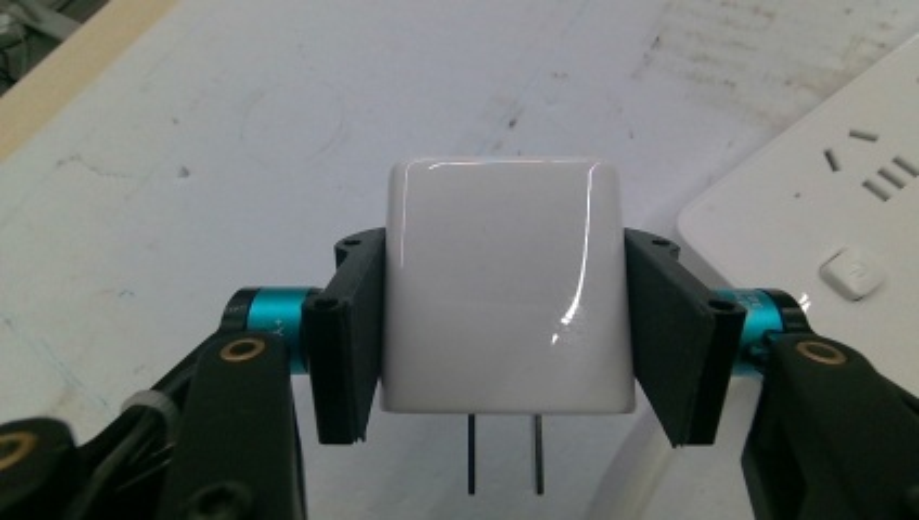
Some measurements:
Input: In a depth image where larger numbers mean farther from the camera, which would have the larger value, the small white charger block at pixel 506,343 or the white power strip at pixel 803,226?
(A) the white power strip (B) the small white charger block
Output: (A)
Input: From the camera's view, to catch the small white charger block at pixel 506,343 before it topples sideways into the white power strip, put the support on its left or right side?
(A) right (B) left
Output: (A)
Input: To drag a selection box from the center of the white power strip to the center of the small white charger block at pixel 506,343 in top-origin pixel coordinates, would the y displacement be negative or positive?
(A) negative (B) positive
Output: (B)
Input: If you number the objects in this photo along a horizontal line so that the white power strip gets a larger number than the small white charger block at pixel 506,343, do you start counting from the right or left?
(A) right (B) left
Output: (B)
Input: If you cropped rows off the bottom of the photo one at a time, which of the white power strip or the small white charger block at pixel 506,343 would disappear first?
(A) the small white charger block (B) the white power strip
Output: (A)
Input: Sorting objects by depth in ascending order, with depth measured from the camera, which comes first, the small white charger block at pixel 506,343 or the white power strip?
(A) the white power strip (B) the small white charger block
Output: (B)
